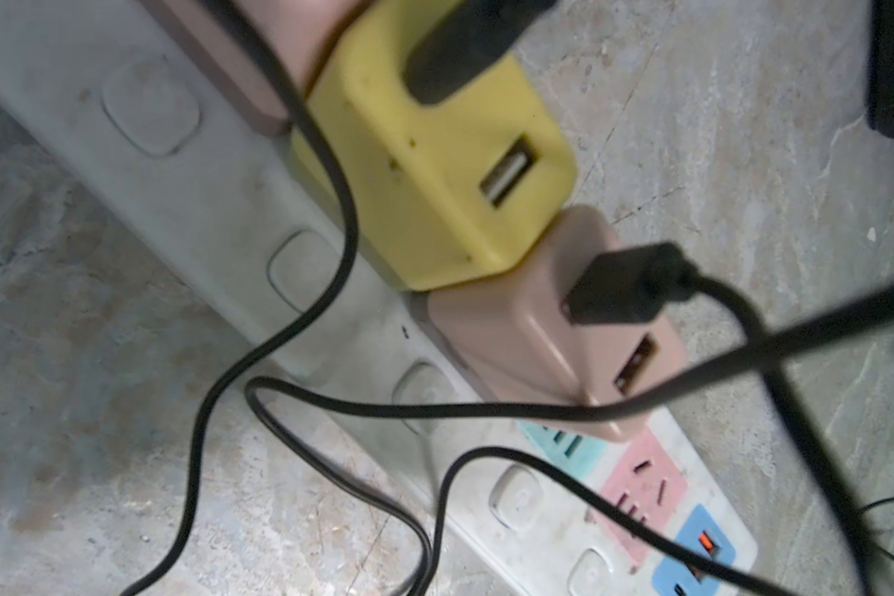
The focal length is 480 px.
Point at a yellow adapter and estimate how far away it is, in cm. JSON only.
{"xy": [461, 170], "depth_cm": 7.2}
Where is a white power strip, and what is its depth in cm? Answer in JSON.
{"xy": [23, 3], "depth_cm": 8.5}
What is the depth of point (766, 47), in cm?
21.1
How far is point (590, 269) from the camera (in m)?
0.08
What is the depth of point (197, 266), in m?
0.10
